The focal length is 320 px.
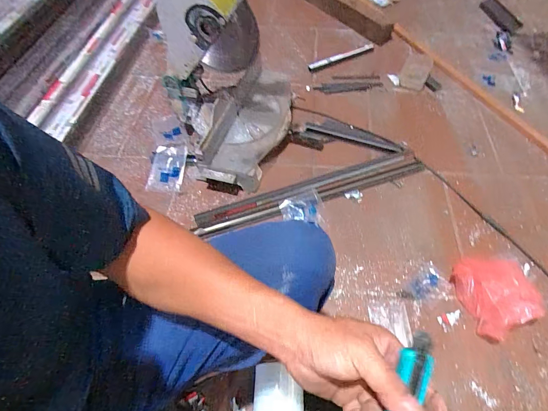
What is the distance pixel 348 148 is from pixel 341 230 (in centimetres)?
30.2

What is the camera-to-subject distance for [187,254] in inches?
13.68

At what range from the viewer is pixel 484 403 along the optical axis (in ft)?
1.983

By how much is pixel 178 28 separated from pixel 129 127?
39.6cm

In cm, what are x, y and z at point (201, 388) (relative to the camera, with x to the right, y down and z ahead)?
(-14.6, 37.9, 65.5)

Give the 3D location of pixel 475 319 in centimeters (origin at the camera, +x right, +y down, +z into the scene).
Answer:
(47.3, 26.8, 69.0)

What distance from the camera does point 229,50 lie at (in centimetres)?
83.3

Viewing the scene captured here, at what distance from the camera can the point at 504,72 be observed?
1211mm

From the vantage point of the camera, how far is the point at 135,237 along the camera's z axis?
1.129 feet

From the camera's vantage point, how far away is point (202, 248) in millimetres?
356

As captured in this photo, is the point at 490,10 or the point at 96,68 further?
the point at 490,10

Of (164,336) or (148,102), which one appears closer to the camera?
(164,336)

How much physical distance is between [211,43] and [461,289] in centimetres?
86.4

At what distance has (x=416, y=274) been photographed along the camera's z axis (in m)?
0.769

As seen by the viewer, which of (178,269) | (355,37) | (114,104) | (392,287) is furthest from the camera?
(355,37)

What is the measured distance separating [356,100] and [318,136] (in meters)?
0.244

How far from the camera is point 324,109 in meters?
1.147

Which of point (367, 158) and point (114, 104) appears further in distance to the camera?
point (114, 104)

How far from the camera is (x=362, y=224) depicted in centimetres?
86.7

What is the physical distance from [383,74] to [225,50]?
68.3cm

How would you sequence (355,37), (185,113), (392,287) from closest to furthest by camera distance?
1. (392,287)
2. (185,113)
3. (355,37)

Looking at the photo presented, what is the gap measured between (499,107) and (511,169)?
321mm

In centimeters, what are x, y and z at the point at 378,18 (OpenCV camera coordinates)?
(44.4, -78.2, 133.2)
